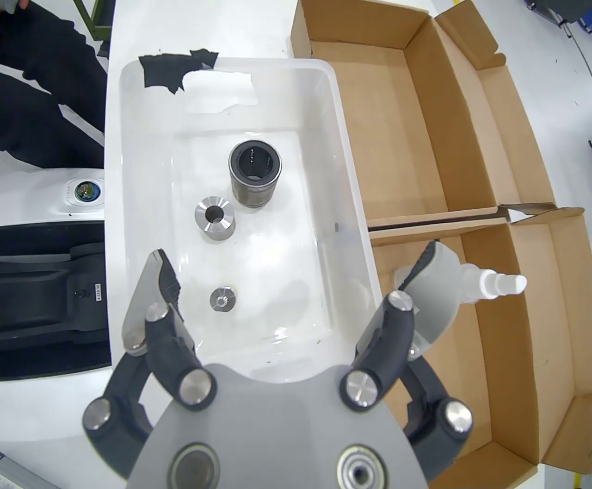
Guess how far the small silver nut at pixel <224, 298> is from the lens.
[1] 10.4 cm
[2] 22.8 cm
2
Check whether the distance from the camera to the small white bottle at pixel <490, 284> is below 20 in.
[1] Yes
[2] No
1
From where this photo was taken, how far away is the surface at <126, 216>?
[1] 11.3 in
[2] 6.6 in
2
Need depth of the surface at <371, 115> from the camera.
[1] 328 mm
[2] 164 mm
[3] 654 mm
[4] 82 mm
1
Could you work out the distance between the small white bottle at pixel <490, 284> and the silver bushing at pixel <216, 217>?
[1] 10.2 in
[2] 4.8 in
1
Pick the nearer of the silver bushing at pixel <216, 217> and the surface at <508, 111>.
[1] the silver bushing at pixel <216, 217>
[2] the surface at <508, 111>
1
